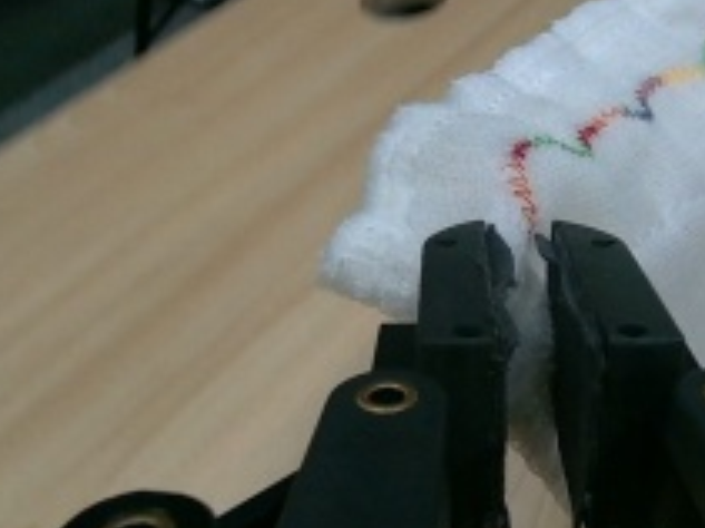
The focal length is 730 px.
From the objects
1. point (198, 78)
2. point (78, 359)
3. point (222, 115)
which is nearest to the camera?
point (78, 359)

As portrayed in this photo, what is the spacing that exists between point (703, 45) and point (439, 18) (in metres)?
0.242

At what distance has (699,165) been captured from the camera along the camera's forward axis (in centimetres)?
13.5

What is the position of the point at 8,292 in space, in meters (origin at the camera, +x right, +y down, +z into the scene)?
(-0.134, 0.012, 0.311)

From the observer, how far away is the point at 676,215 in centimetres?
12.5

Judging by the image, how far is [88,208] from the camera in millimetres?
337

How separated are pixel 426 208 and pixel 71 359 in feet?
0.703

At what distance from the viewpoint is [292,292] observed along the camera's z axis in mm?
282

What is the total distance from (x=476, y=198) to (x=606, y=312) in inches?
1.17

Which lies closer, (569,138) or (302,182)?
(569,138)

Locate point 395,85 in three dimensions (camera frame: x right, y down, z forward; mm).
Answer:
(22, -86, 357)

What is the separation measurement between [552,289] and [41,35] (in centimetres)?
198.1

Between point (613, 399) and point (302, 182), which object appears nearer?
point (613, 399)

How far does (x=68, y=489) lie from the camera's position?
245 millimetres

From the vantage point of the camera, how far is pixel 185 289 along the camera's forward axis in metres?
0.294

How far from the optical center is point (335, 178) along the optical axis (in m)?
0.320

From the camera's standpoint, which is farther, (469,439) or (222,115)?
(222,115)

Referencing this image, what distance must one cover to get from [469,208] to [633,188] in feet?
0.121

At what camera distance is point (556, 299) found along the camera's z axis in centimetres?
9.2

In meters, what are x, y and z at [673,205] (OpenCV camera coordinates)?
(0.058, -0.011, 0.126)

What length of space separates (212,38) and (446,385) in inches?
14.68

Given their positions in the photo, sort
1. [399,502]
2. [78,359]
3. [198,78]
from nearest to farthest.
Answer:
[399,502] < [78,359] < [198,78]

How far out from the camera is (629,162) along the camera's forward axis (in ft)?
0.404
